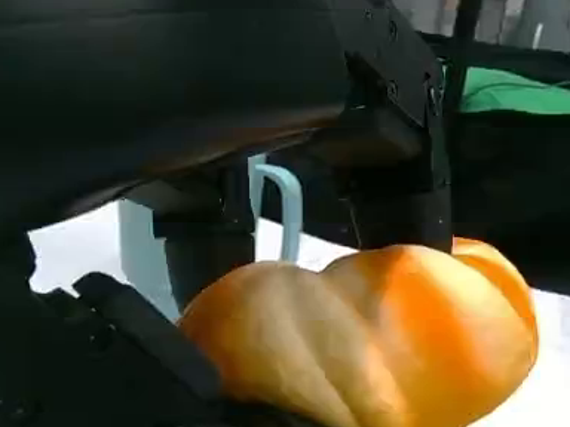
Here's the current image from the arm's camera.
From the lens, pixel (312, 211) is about 23.9 in away.
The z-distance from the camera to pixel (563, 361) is 12.3 in.
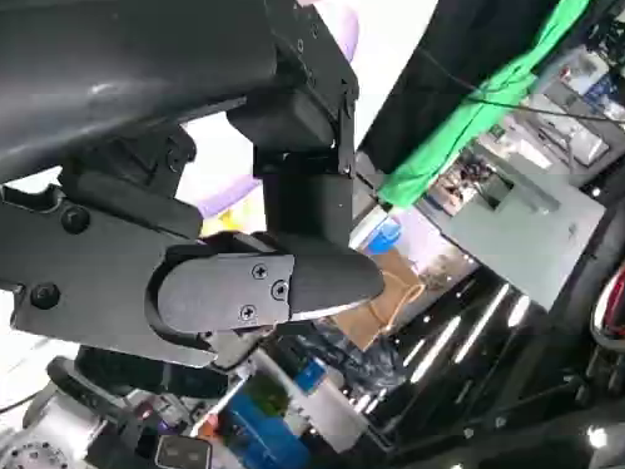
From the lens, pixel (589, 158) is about 168.9 in away.
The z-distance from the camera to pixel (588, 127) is 168.6 in.
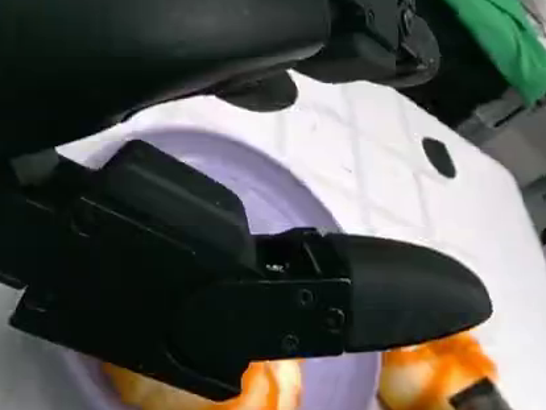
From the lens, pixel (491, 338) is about 18.0 in away.
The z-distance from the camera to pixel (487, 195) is 24.6 in.
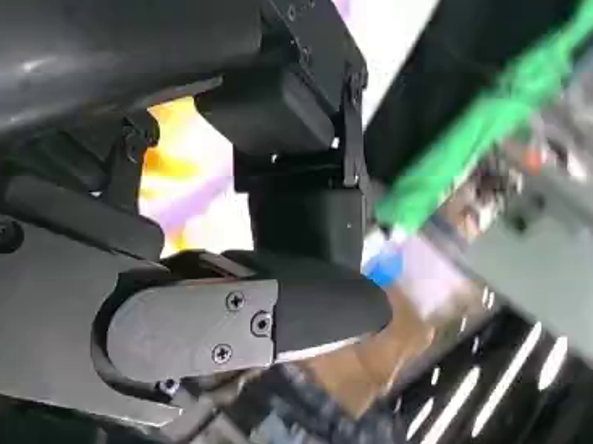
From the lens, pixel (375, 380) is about 51.2 in away.
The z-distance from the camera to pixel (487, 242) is 53.7 in.
